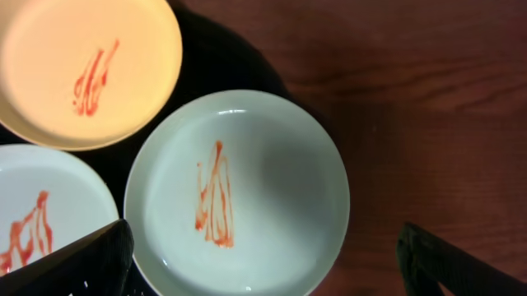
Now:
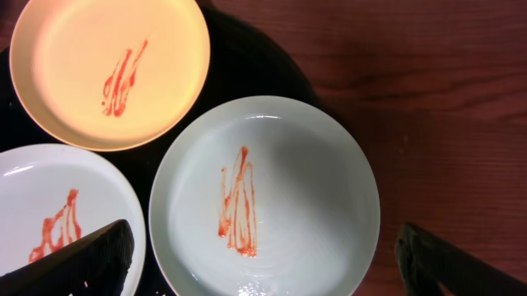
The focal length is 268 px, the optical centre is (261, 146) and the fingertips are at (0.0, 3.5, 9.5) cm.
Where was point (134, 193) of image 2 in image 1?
[108, 191]
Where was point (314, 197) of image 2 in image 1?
[288, 188]
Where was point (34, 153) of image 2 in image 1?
[1, 155]
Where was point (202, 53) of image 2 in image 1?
[175, 51]
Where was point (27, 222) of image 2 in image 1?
out of view
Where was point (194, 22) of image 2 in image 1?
[166, 22]
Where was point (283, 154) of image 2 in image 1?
[257, 147]
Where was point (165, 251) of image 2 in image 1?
[142, 246]
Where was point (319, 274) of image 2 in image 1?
[290, 264]
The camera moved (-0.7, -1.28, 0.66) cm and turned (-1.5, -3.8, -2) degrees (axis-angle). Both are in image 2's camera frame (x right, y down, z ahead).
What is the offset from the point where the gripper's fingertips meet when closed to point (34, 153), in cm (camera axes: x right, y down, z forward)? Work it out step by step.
In image 1: (1, 155)
Lens distortion: small
Corrected for the turn = (1, 155) rotated by (1.5, 3.8, 2) degrees = (33, 139)
Disparity in y = 139 - 153 = -14 px
Pixels from centre = 139 - 146 = -7 px
Depth = (focal length * move down - pixels from centre * move ahead) / disparity = (268 * (-1.28) - (-7) * 0.66) / (-14) = (-343.04 - (-4.62)) / (-14) = -338.42 / (-14) = 24.2 cm
Right of the camera ~ -20.8 cm
Down from the camera ~ 0.6 cm
Offset = (right, down, depth) - fingertips = (-20.8, 0.6, 24.2) - (0.0, 3.5, 9.5) = (-20.8, -2.9, 14.7) cm
Between the fingers? no
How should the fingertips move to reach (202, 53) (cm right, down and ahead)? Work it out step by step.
In image 1: (175, 51)
Lens distortion: small
Corrected for the turn = (175, 51) rotated by (1.5, 3.8, 2) degrees = (197, 42)
Disparity in y = 42 - 53 = -11 px
Pixels from centre = 42 - 146 = -104 px
Depth = (focal length * move down - pixels from centre * move ahead) / disparity = (268 * (-1.28) - (-104) * 0.66) / (-11) = (-343.04 - (-68.64)) / (-11) = -274.4 / (-11) = 24.9 cm
Right of the camera ~ -5.5 cm
Down from the camera ~ -8.8 cm
Offset = (right, down, depth) - fingertips = (-5.5, -8.8, 24.9) - (0.0, 3.5, 9.5) = (-5.5, -12.3, 15.4) cm
Between the fingers? no
